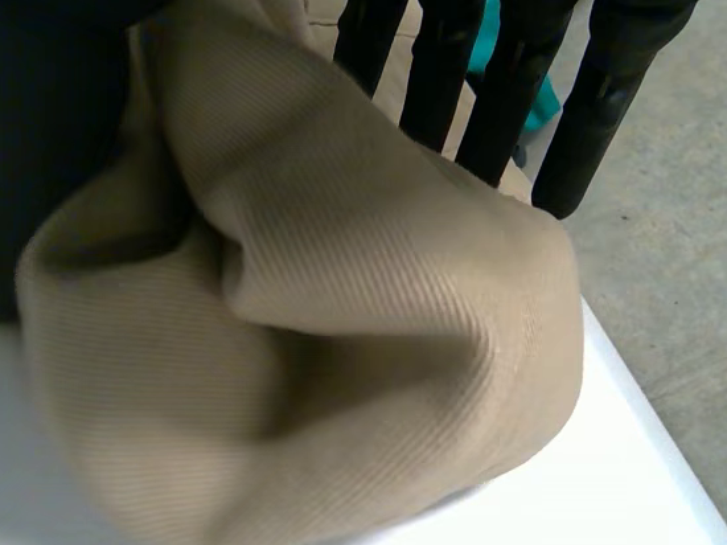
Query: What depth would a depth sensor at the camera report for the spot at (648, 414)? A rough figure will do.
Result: 55cm
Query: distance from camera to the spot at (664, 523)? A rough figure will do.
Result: 32cm
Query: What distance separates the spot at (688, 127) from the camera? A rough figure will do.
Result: 66cm
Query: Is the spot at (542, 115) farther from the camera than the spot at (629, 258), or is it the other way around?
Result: The spot at (542, 115)
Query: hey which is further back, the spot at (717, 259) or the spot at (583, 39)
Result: The spot at (583, 39)
